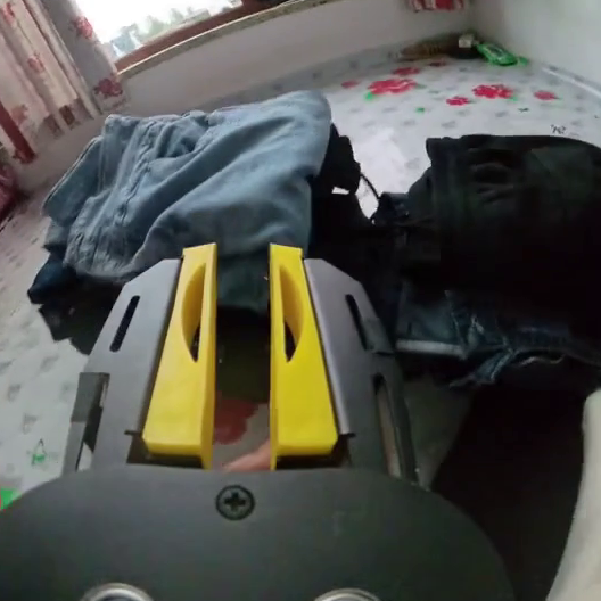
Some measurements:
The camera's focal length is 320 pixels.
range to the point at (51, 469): 405 millimetres
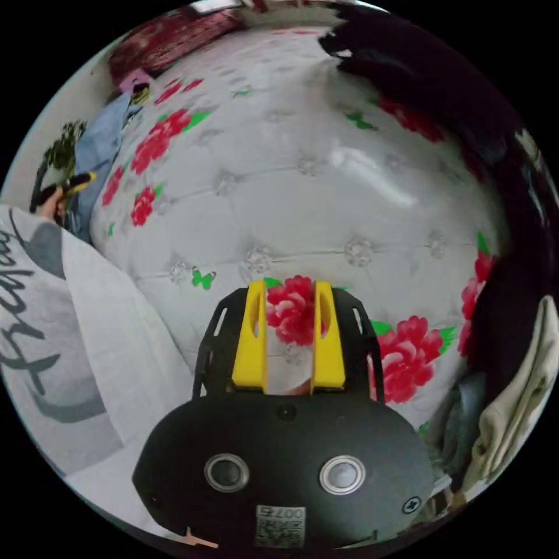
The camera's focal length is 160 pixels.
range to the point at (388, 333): 179 millimetres
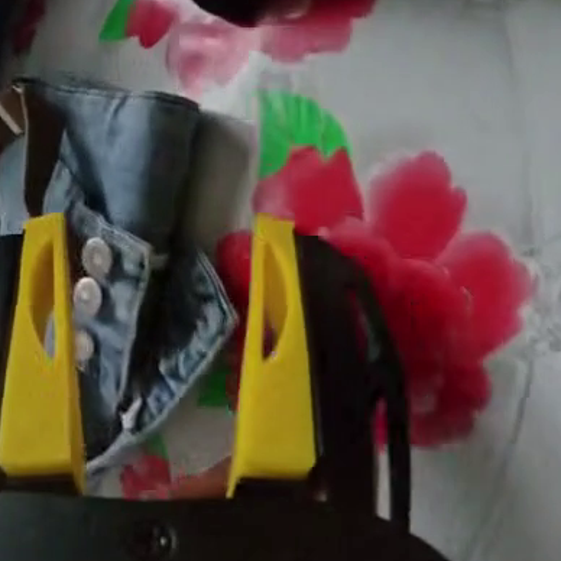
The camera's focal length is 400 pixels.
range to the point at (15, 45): 341 millimetres
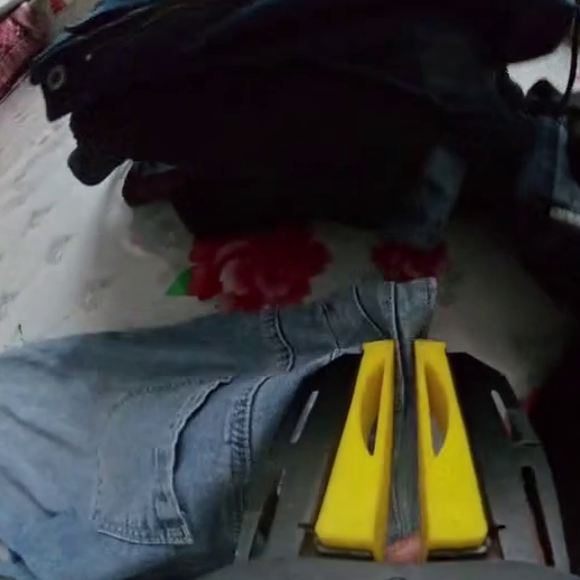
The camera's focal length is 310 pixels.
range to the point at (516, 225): 252 millimetres
